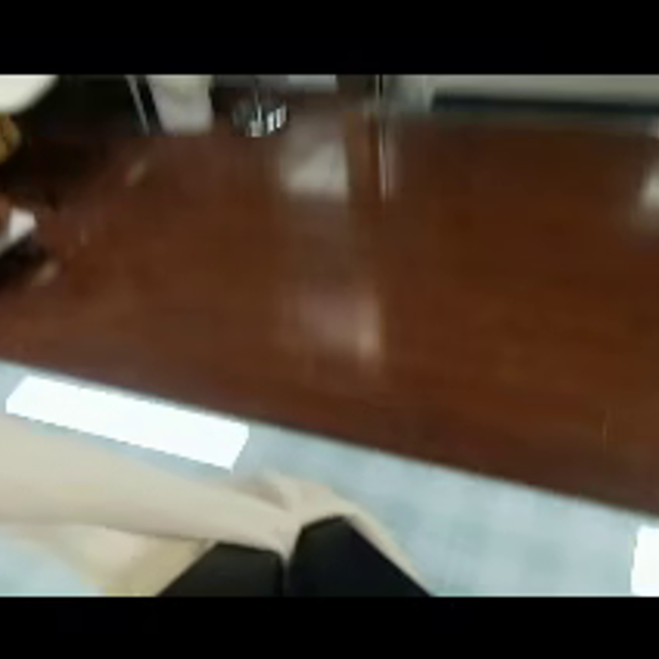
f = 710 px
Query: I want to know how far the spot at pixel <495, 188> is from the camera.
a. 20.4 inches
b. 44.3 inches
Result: b. 44.3 inches
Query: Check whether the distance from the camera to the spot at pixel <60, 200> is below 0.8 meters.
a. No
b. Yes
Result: a. No
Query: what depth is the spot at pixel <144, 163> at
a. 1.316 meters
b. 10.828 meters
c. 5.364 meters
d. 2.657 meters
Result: a. 1.316 meters
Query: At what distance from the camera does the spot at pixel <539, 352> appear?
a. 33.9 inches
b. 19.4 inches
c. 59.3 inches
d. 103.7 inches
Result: a. 33.9 inches
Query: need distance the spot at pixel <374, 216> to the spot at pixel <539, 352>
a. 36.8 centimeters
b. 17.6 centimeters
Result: a. 36.8 centimeters
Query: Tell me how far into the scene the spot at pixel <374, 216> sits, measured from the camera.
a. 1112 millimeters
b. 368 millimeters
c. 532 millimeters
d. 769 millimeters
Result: a. 1112 millimeters
